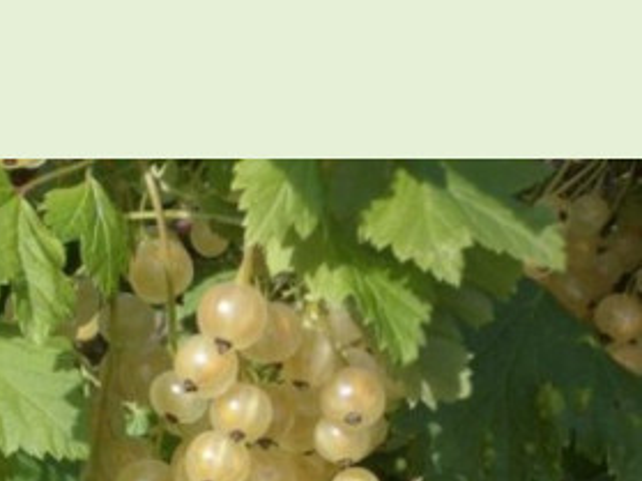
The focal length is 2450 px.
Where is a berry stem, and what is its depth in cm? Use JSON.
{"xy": [164, 245], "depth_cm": 36.4}
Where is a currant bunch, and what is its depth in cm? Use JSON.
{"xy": [215, 475], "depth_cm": 35.1}
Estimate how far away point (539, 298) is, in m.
0.40
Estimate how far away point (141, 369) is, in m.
0.38
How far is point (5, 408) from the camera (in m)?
0.38
